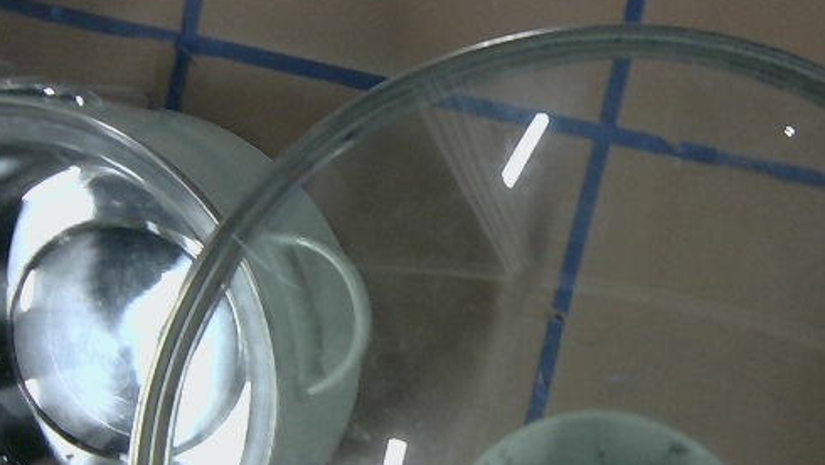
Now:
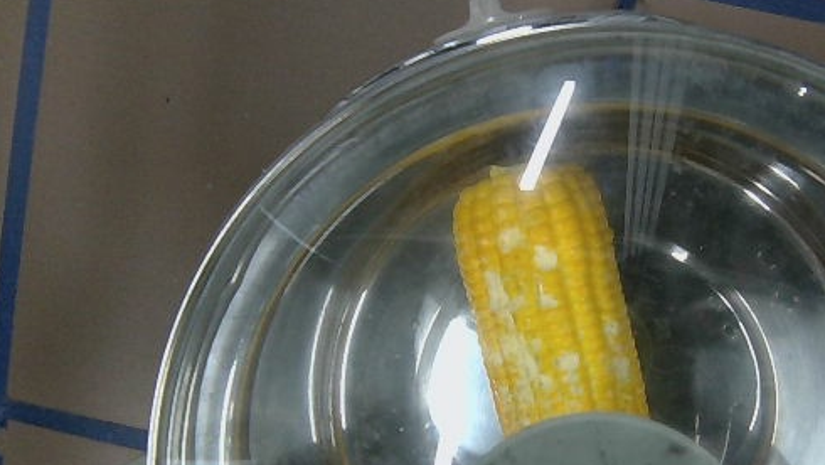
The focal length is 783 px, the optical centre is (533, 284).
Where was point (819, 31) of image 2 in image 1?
[315, 85]
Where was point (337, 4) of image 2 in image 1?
out of view
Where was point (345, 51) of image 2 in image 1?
out of view
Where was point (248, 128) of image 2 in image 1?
out of view
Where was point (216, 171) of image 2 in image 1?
out of view
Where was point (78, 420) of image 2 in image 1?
out of view
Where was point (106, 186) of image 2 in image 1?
out of view
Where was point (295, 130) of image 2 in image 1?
out of view
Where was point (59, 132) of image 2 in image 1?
out of view
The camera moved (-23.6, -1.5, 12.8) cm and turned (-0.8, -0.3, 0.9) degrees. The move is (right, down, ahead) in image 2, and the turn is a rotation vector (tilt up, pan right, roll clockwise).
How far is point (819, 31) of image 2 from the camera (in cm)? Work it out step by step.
In image 1: (315, 85)
Lens distortion: small
Corrected for the turn = (315, 85) rotated by (0.8, 0.3, -0.9) degrees = (315, 77)
Shift in x = 315 - 819 = -504 px
Pixels from centre = 315 - 533 = -218 px
Depth = (focal length * move right - pixels from centre * move ahead) / shift = (783 * (-23.6) - (-218) * 12.8) / (-504) = (-18478.8 - (-2790.4)) / (-504) = -15688.4 / (-504) = 31.1 cm
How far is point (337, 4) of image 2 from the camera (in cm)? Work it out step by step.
In image 1: out of view, so can't triangulate
Depth: about 32.4 cm
